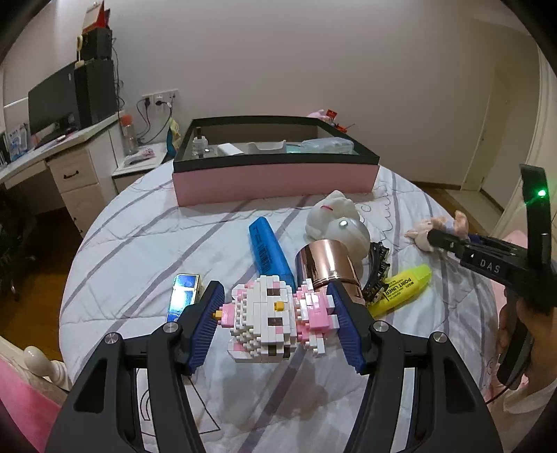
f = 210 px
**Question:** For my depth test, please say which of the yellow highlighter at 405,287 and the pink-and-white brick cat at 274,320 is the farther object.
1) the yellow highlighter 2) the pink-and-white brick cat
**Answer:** 1

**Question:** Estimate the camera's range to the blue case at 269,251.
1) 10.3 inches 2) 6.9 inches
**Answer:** 2

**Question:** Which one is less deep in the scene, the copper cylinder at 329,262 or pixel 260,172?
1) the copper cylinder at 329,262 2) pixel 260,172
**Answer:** 1

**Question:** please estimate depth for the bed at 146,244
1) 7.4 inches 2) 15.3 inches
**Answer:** 1

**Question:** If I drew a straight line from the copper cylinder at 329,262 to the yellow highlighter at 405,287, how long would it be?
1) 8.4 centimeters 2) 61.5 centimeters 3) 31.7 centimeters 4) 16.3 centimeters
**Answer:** 1

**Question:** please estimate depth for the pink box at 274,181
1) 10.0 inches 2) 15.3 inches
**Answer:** 1

